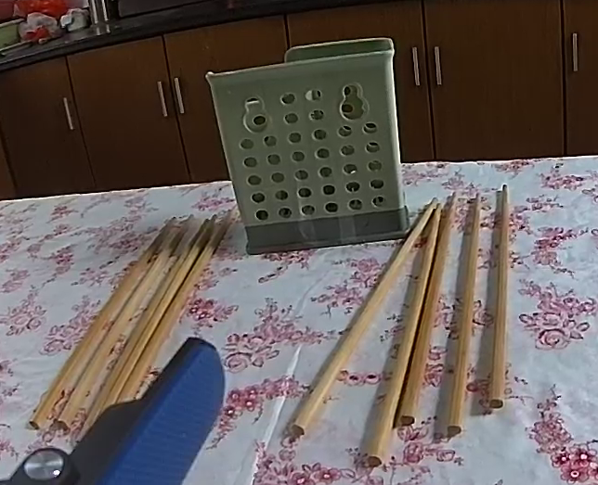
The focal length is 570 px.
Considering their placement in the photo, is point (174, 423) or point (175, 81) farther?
point (175, 81)

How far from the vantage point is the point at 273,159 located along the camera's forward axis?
417 mm

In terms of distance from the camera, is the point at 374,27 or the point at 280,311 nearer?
the point at 280,311

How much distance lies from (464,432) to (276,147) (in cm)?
24.2

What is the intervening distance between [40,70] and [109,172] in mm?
419

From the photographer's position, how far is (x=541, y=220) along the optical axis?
415 mm

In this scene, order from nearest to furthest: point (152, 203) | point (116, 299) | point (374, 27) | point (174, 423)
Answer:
point (174, 423), point (116, 299), point (152, 203), point (374, 27)

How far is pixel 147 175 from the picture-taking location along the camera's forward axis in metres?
1.811

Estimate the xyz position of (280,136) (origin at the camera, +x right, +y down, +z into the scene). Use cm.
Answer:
(-1.4, -7.4, 40.4)

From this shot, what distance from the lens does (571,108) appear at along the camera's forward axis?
1.433 metres

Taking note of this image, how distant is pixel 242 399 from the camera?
303mm

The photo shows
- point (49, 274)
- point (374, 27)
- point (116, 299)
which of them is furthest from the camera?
point (374, 27)

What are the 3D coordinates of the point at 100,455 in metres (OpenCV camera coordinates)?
(-0.034, 0.035, 0.086)

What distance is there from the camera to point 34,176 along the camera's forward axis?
1.927m

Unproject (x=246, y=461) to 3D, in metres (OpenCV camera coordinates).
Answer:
(-0.030, 0.105, 0.262)

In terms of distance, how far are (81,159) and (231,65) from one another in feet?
2.142

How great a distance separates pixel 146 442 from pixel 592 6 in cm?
158.0

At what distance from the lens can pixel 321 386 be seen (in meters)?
0.294

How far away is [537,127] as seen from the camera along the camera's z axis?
1.482 metres

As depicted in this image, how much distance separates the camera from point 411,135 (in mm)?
1573

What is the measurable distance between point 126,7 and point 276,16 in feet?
2.947

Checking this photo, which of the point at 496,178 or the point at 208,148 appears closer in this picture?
the point at 496,178

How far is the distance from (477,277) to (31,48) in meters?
2.036
